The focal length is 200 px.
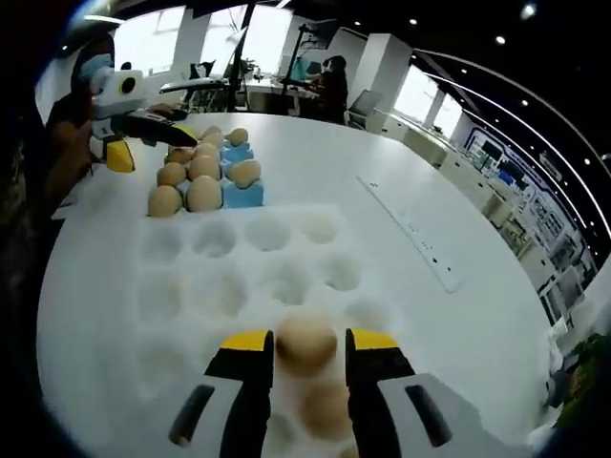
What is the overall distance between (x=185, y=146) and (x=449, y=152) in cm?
282.3

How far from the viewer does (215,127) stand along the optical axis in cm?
30.6

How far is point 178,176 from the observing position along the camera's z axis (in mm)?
193

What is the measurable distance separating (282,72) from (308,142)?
13.841 feet

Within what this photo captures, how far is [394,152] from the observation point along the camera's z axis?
0.715 meters

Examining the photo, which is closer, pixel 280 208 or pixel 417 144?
pixel 280 208

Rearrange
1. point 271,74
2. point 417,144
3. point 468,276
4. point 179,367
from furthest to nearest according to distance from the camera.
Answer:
point 271,74
point 417,144
point 468,276
point 179,367

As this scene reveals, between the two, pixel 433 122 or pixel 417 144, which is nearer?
pixel 417 144

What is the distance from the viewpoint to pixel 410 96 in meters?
4.092

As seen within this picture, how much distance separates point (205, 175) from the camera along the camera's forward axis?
0.685ft

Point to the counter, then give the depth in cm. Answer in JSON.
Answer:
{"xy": [458, 200], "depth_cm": 58.4}

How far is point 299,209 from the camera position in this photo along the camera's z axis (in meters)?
0.223

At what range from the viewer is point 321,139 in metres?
0.539

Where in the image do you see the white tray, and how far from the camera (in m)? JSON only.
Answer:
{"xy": [181, 286], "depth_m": 0.128}

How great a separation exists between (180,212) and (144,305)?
10.2cm

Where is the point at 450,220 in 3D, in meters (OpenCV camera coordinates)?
(0.359, -0.040, 0.421)

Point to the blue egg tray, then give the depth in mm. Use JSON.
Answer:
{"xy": [239, 196], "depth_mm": 226}

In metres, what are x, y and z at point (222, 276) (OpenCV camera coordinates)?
(-0.068, 0.031, 0.146)

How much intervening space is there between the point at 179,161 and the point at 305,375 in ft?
0.920

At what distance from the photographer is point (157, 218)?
159mm
